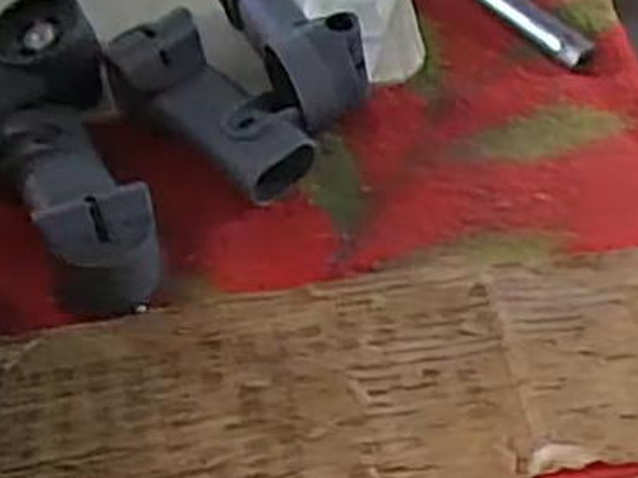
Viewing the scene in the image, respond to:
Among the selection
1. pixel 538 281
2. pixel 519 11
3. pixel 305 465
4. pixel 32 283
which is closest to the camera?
pixel 305 465

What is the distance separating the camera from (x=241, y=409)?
54.5 centimetres

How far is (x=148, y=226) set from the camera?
60.5 centimetres

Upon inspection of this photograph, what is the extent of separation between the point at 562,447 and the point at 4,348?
1.000ft

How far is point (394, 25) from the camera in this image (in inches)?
29.81

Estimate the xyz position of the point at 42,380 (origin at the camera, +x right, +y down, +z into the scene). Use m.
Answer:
(-0.149, 0.076, 0.569)

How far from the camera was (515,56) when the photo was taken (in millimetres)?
745

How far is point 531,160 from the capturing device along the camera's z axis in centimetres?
67.6

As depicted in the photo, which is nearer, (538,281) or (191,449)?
(191,449)

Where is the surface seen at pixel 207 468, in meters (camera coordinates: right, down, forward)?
(-0.056, 0.115, 0.523)

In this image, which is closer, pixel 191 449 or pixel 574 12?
pixel 191 449

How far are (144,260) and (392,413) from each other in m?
0.166

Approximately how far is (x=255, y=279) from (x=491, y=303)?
136 millimetres

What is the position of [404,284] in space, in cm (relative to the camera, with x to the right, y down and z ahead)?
(4.9, 2.6, 59.8)

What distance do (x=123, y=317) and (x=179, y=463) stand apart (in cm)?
10.4

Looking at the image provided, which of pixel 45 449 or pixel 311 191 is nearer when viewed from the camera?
pixel 45 449

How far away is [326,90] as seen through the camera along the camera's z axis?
2.238ft

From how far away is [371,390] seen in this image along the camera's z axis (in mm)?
548

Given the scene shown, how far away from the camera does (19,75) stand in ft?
2.251

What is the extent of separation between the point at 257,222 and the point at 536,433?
21.4 centimetres

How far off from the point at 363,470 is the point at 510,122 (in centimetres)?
28.8

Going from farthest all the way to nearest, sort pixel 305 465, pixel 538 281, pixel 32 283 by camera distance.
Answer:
pixel 32 283 → pixel 538 281 → pixel 305 465

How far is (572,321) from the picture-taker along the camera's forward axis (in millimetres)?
575
